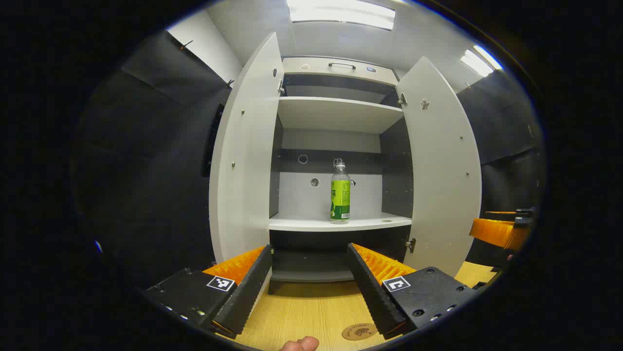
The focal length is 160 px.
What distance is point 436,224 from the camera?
315 mm

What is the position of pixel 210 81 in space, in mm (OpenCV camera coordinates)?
(-846, -894, 819)

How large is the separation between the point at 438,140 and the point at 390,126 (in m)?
0.325

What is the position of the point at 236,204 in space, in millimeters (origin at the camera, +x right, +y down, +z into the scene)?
(-109, 42, 197)

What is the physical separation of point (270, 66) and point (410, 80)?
0.470 meters

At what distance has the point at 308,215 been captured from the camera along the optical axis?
679mm

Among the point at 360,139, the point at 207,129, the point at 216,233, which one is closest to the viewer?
the point at 216,233

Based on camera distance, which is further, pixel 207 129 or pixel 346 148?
pixel 207 129

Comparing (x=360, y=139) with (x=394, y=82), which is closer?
(x=394, y=82)

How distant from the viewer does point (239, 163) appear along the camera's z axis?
0.209 metres

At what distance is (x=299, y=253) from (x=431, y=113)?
2.496ft

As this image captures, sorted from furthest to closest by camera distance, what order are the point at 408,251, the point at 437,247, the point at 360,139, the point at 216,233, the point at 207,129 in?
the point at 207,129
the point at 360,139
the point at 408,251
the point at 437,247
the point at 216,233

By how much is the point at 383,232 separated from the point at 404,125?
0.526m

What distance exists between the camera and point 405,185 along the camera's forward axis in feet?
1.651

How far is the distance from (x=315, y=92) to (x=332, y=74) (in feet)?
0.481

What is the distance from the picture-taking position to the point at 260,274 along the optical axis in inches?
4.17

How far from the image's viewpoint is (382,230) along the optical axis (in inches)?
25.38

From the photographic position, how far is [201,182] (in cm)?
85.0

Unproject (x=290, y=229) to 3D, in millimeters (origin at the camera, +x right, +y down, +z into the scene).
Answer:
(-63, 152, 388)

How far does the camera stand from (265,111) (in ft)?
1.057

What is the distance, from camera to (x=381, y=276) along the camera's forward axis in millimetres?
82

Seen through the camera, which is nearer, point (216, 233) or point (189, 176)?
point (216, 233)

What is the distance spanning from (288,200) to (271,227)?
0.293 metres
